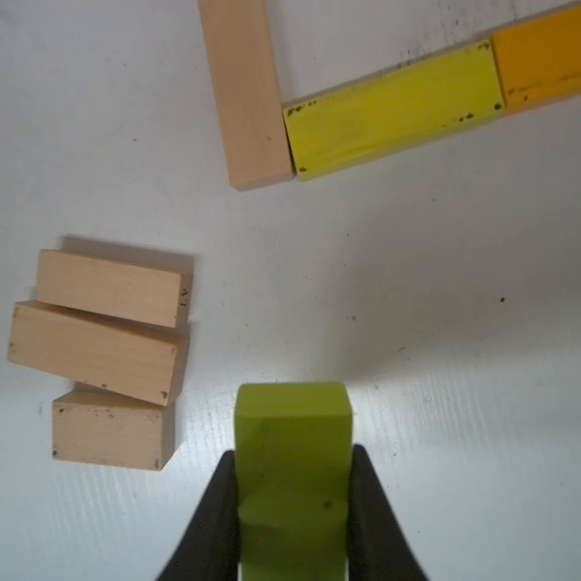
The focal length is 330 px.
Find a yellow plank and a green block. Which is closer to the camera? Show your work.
Yellow plank: at (435, 98), depth ≈ 14.0 cm
Green block: at (292, 418), depth ≈ 7.6 cm
Depths: 7.6 < 14.0
Closer: green block
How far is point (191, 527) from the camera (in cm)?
6.8
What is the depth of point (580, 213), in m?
0.156
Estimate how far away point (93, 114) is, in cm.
17.5
